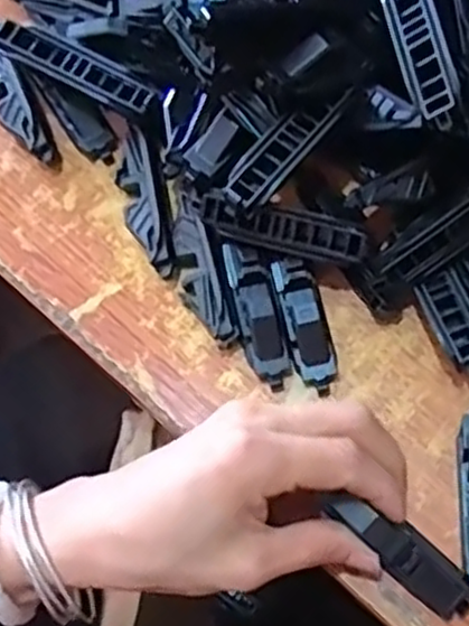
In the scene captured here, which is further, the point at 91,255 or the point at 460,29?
the point at 91,255

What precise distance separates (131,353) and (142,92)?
0.119m

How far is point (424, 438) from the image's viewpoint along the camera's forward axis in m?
0.333

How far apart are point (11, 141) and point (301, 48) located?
0.510 feet

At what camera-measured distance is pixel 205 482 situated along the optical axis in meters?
0.266

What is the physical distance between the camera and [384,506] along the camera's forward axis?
0.286 m

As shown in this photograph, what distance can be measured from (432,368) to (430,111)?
111 millimetres

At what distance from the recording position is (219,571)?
0.902ft

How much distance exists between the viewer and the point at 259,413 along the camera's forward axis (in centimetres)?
28.0

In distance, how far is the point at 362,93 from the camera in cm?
33.6

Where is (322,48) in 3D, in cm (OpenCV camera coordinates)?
(3.7, -10.7, 32.3)

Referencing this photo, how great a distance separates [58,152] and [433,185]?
0.590 ft

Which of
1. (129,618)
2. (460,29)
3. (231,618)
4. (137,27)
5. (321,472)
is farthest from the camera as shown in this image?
(231,618)

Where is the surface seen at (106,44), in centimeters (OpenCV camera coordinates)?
(-5.9, -12.5, 38.0)

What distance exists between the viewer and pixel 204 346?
355 mm

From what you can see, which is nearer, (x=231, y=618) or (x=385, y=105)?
(x=385, y=105)

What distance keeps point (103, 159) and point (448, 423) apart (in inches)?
8.13

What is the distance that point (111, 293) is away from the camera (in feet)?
1.204

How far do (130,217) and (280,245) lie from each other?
7.4cm

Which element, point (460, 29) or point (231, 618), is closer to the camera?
point (460, 29)

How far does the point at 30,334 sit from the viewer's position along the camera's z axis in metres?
0.976

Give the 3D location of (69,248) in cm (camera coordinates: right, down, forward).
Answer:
(-7.7, -3.0, 37.9)

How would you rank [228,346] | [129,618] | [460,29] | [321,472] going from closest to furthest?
1. [321,472]
2. [460,29]
3. [228,346]
4. [129,618]
